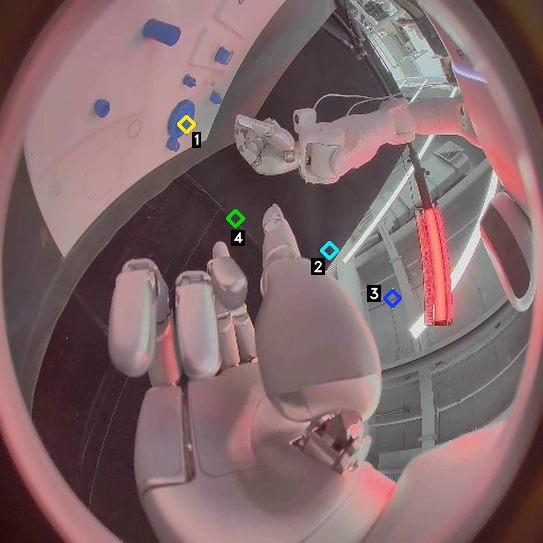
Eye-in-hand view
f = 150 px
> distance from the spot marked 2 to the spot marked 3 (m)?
2.13
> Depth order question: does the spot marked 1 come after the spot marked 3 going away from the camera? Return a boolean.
False
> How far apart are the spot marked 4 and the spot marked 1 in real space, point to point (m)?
0.78
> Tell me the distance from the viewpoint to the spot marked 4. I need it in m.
0.98
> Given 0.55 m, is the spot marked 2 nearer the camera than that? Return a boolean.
False
